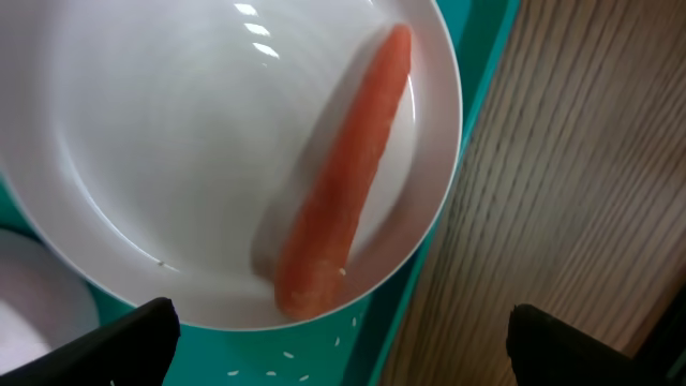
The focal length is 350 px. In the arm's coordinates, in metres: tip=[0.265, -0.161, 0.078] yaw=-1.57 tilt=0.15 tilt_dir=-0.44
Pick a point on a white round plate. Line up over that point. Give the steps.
White round plate: at (175, 98)
Going straight down, the gripper lands at: (332, 222)
Error right in the image ≈ -0.069 m
Error up in the image ≈ 0.053 m
Image right, in the arm's axes = (cos(yaw), sin(yaw)) = (cos(-1.57), sin(-1.57)) = (0.001, -1.000)
Image up, in the arm's axes = (-sin(yaw), cos(yaw)) = (1.000, 0.001)
Move = error right · image right + error up · image up = -0.069 · (0.001, -1.000) + 0.053 · (1.000, 0.001) = (0.053, 0.069) m
Target = tip + move = (0.265, -0.161) + (0.053, 0.069) = (0.318, -0.092) m
Length of the move = √(0.053² + 0.069²) = 0.087 m
Lined up before moving (within 0.02 m)? 0.087 ≥ 0.02, so no
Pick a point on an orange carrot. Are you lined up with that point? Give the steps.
Orange carrot: at (315, 251)
Going straight down, the gripper lands at: (332, 222)
Error right in the image ≈ -0.008 m
Error up in the image ≈ -0.011 m
Image right, in the arm's axes = (cos(yaw), sin(yaw)) = (cos(-1.57), sin(-1.57)) = (0.001, -1.000)
Image up, in the arm's axes = (-sin(yaw), cos(yaw)) = (1.000, 0.001)
Move = error right · image right + error up · image up = -0.008 · (0.001, -1.000) + (-0.011) · (1.000, 0.001) = (-0.011, 0.008) m
Target = tip + move = (0.265, -0.161) + (-0.011, 0.008) = (0.254, -0.153) m
Length of the move = √((-0.011)² + 0.008²) = 0.014 m
Lined up (within 0.02 m)? 0.014 < 0.02, so yes
